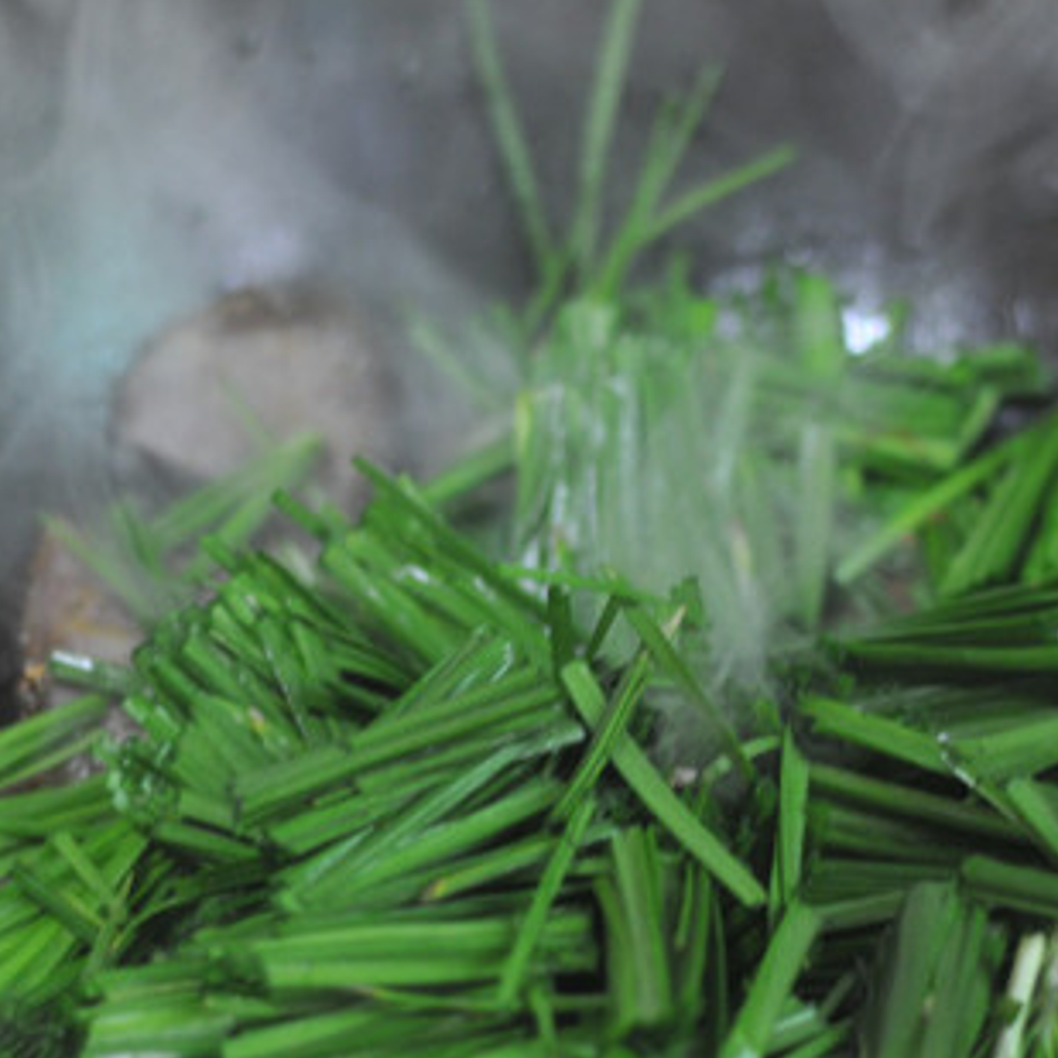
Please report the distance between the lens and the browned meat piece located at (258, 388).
About 0.468 m
